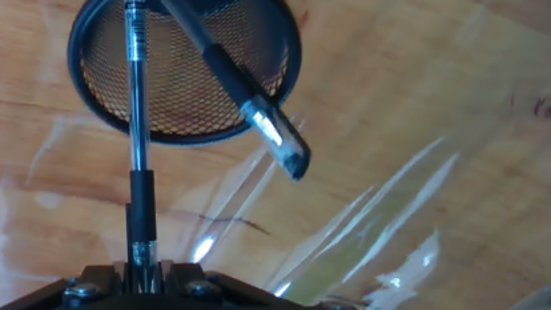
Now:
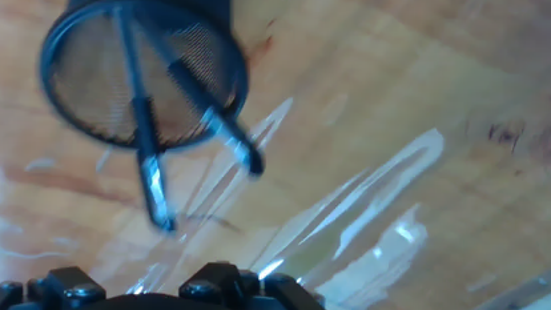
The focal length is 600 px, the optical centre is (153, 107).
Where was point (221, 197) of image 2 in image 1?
[252, 196]
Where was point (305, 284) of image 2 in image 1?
[341, 287]
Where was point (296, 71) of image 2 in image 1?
[333, 48]
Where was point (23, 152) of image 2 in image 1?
[38, 157]
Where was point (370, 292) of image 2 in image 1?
[409, 292]
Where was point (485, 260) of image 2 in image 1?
[529, 249]
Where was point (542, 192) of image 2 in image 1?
out of view
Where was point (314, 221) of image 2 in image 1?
[351, 217]
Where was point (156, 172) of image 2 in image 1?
moved
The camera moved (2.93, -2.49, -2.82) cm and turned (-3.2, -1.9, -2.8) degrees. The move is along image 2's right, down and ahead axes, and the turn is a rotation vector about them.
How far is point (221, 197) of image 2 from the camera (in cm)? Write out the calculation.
In image 1: (252, 196)
Lens distortion: small
Corrected for the turn = (252, 196) rotated by (3.2, 1.9, 2.8) degrees = (268, 168)
Disparity in x = 268 - 221 = 47 px
Pixels from centre = 268 - 153 = 115 px
Depth = (focal length * move right - pixels from centre * move ahead) / disparity = (600 * 2.93 - 115 * (-2.82)) / 47 = (1758 - (-324.3)) / 47 = 2082.3 / 47 = 44.3 cm
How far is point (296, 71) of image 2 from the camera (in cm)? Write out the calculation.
In image 1: (333, 48)
Lens distortion: small
Corrected for the turn = (333, 48) rotated by (3.2, 1.9, 2.8) degrees = (360, 23)
Disparity in x = 360 - 296 = 64 px
Pixels from centre = 360 - 153 = 207 px
Depth = (focal length * move right - pixels from centre * move ahead) / disparity = (600 * 2.93 - 207 * (-2.82)) / 64 = (1758 - (-583.74)) / 64 = 2341.74 / 64 = 36.6 cm
